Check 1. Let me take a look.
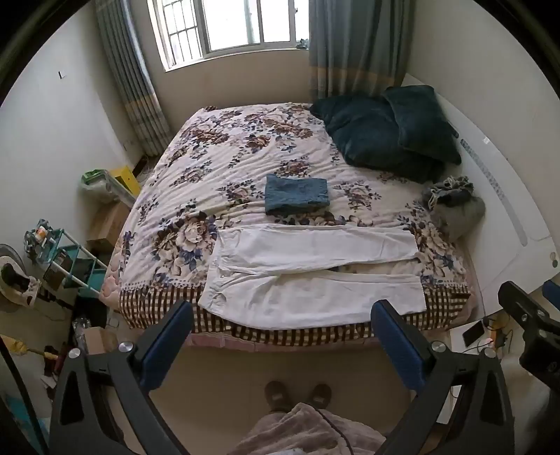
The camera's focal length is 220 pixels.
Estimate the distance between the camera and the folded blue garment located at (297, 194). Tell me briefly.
93.9 centimetres, roughly.

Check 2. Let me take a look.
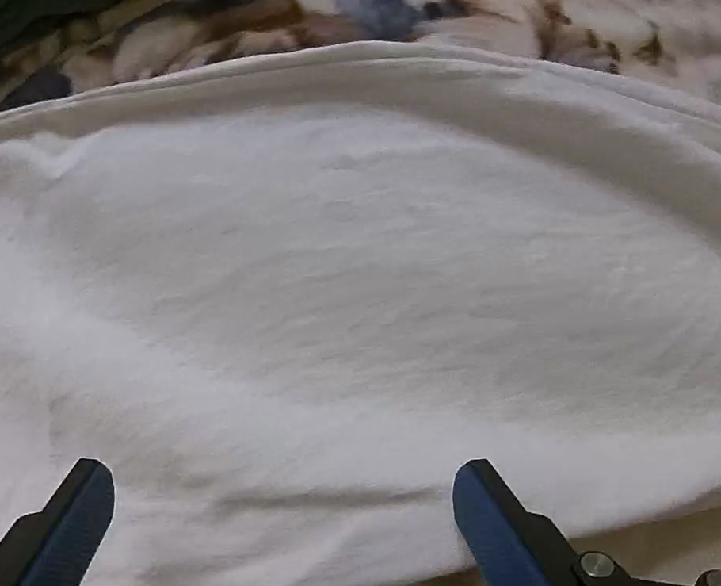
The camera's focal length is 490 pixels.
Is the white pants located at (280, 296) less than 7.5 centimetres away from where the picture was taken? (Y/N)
N.

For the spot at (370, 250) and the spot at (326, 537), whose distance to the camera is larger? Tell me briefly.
That's the spot at (370, 250).

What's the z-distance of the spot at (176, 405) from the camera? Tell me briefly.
About 14.8 centimetres from the camera.

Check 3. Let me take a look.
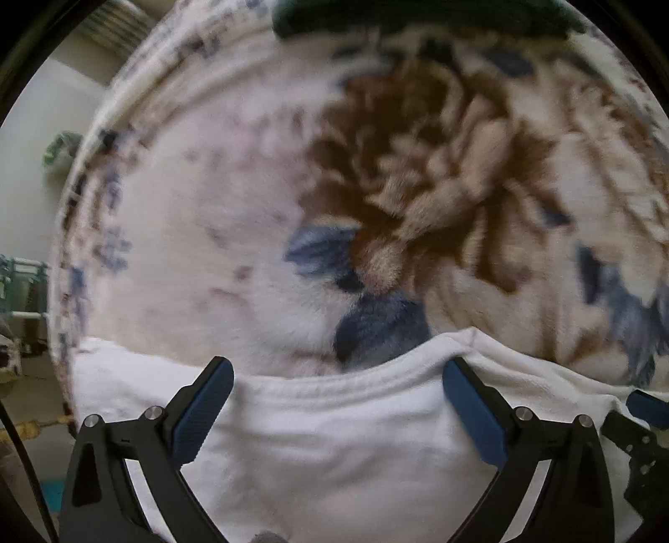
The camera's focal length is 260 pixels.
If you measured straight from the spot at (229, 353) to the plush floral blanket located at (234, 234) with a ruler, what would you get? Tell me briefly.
Roughly 6.2 centimetres.

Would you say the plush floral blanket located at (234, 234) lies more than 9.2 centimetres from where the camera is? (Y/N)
Y.

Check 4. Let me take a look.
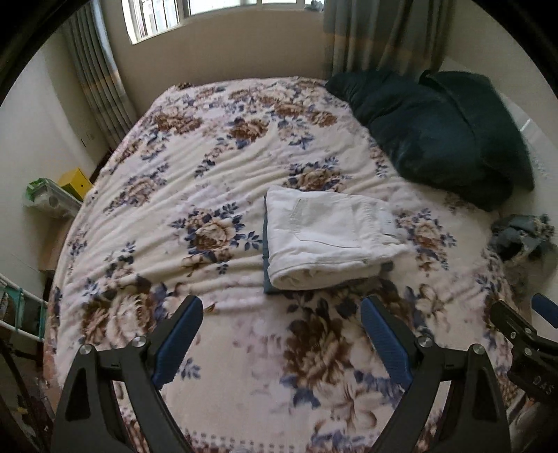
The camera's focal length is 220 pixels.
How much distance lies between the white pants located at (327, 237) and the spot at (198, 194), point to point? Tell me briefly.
Just about 37.1 centimetres.

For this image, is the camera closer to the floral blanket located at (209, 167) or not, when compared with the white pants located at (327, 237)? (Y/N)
N.

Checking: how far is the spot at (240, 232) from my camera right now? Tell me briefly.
It's roughly 50.0 centimetres from the lens.

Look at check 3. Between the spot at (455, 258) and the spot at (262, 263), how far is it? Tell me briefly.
Somewhere around 8.6 centimetres.

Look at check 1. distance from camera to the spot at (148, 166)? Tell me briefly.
Looks like 204.9 centimetres.

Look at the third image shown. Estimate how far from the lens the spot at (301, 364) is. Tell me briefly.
I'd estimate 10.9 centimetres.

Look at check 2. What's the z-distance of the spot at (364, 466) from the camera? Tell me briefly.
That's 14.2 centimetres.

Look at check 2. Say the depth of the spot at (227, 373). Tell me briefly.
About 15.0 centimetres.

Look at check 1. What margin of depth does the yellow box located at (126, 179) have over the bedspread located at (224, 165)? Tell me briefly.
38.7 centimetres more distance.

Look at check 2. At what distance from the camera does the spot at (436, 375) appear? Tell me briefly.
About 15.0 centimetres.

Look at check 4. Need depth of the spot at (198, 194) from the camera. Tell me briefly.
56.0 centimetres or so.

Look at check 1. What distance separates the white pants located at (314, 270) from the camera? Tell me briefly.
78.1 centimetres from the camera.

